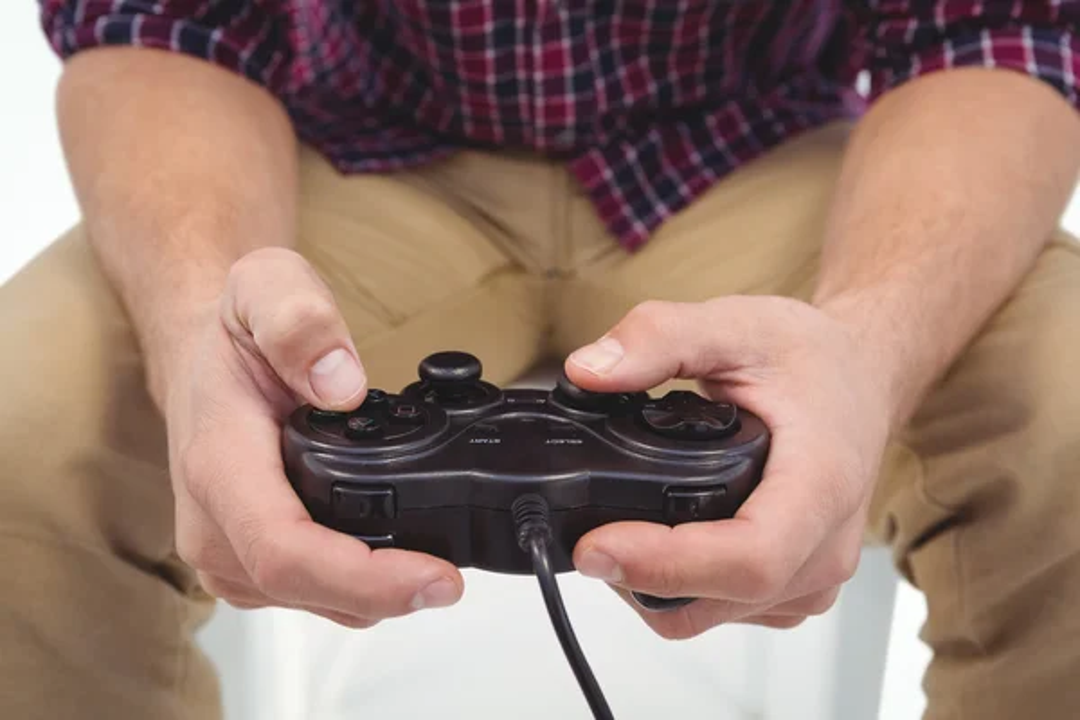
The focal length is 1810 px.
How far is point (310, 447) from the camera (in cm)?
56.5
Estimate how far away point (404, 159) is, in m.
0.85
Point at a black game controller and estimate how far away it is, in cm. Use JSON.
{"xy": [515, 454], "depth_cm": 57.6}
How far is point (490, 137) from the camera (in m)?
0.85
